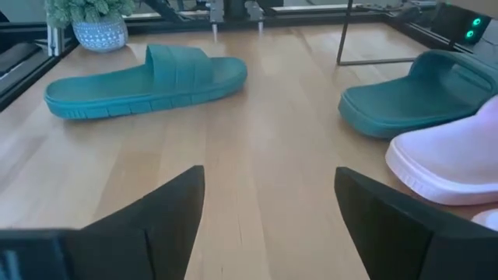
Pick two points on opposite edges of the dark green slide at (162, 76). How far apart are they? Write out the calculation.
Real size ≈ 25.9 cm
Edges: (45, 95), (244, 63)
Size in the image = √((244 − 45)² + (95 − 63)²) = 202 px
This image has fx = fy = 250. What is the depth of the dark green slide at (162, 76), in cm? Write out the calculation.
Distance = focal length × real size / size in the image = 250 × 25.9 / 202 = 32.1 cm
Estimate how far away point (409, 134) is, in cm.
24.6
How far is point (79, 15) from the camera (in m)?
0.417
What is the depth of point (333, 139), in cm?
28.8
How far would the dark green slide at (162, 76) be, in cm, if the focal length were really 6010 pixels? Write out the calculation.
Distance = focal length × real size / size in the image = 6010 × 25.9 / 202 = 770.6 cm
